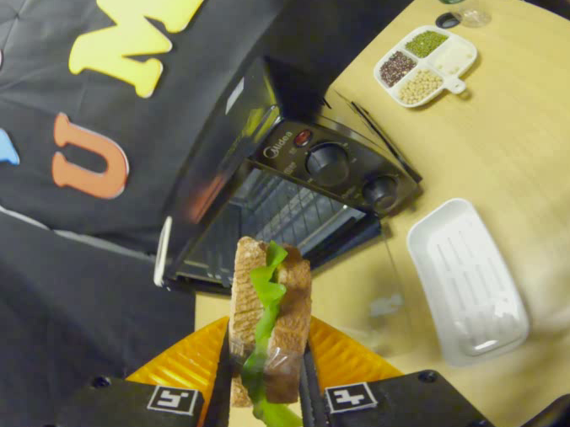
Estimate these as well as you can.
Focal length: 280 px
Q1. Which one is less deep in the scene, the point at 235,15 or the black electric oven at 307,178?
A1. black electric oven at 307,178

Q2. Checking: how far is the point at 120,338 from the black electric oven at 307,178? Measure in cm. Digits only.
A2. 122.5

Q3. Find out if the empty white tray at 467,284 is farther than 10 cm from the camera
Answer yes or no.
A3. Yes

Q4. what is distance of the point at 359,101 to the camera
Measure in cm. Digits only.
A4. 42.9

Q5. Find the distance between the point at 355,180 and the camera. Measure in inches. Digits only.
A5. 9.8

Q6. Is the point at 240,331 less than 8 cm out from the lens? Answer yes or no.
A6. No

